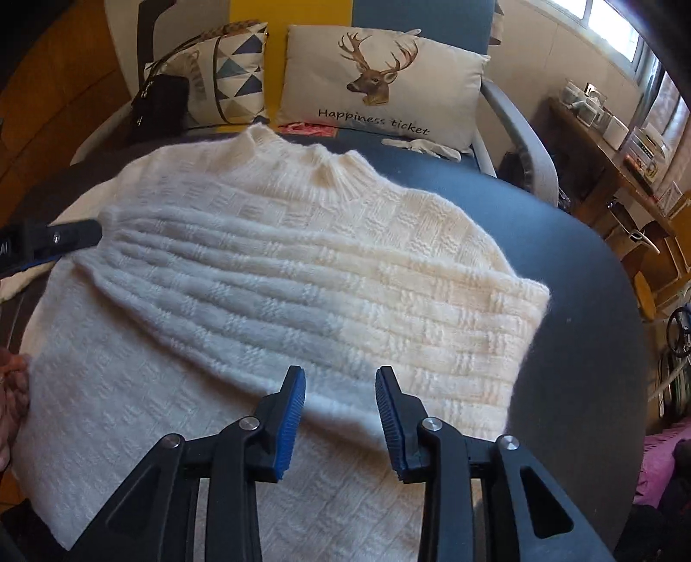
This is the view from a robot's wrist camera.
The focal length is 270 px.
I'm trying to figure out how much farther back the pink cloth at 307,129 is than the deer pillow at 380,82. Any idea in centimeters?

Relative to the camera, the pink cloth at 307,129 is deeper than the deer pillow at 380,82 by 11.7 cm.

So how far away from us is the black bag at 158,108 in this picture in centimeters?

From the lens, the black bag at 158,108 is about 43.6 cm away.

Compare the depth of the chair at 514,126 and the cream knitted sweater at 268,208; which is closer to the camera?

Out of the chair at 514,126 and the cream knitted sweater at 268,208, closest to the camera is the cream knitted sweater.

